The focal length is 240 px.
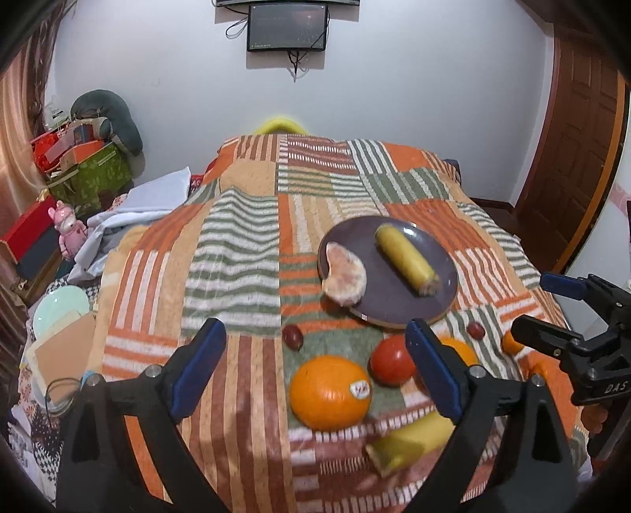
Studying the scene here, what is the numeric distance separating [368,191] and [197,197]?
0.377 m

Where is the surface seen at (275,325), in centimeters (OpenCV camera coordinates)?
(-4.4, 7.6, 24.9)

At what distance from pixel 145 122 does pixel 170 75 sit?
32.4 cm

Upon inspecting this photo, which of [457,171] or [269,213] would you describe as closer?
[269,213]

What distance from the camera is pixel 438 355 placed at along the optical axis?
3.07 inches

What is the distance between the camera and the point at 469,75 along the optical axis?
1014 millimetres

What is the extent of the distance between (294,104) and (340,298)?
4.166 feet

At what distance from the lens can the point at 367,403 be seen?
15.6 centimetres

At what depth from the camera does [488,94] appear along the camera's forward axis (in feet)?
3.565

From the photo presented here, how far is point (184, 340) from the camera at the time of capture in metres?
0.230

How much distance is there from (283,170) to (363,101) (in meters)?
1.013

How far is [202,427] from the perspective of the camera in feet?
0.501

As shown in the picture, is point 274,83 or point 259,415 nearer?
point 259,415

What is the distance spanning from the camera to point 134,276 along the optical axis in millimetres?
244

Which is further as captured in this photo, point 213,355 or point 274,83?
point 274,83

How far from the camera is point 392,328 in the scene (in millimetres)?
252

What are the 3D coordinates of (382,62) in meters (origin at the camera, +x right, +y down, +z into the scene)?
(0.368, -1.074, 1.002)

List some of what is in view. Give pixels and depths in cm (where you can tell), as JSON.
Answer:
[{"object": "wooden door", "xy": [580, 157]}, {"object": "dark purple plate", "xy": [445, 257], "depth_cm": 32.2}, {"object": "red tomato", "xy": [390, 361], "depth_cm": 18.8}, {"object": "screen", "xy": [287, 26]}, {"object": "pink pomelo wedge", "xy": [345, 272], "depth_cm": 27.7}, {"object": "green bag", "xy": [91, 173]}]
